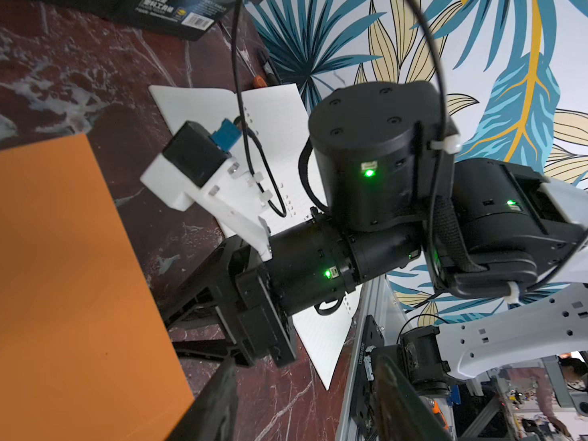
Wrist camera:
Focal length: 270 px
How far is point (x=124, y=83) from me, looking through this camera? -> 26.6 centimeters
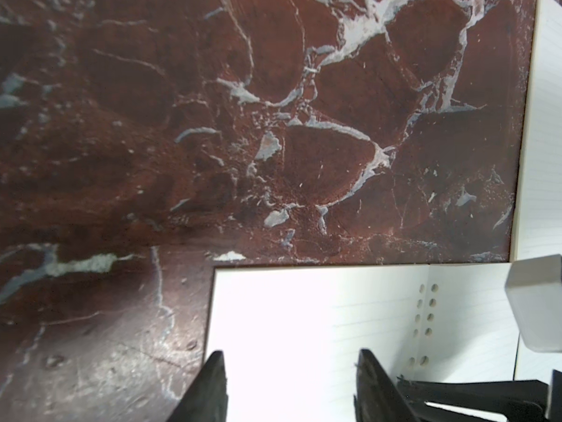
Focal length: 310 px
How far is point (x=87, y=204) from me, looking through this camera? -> 11.2 centimeters
